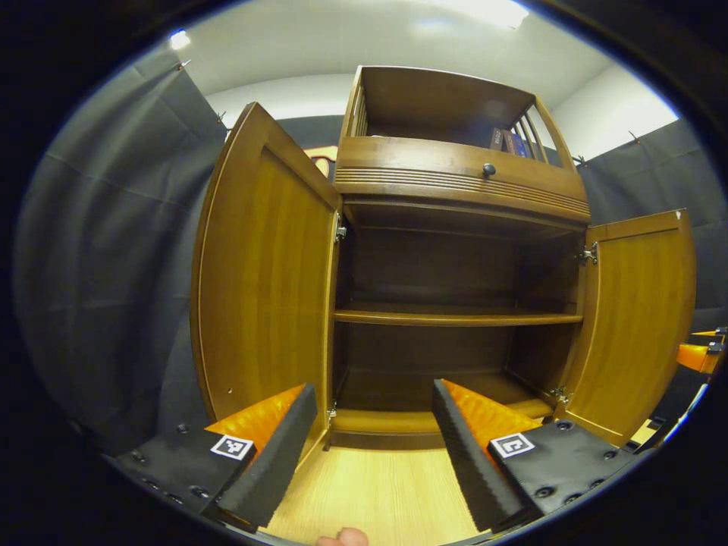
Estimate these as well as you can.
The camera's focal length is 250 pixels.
depth to the small dark knob (cm) ... 37.1
the drawer at (x=460, y=178) depth (cm) ... 39.1
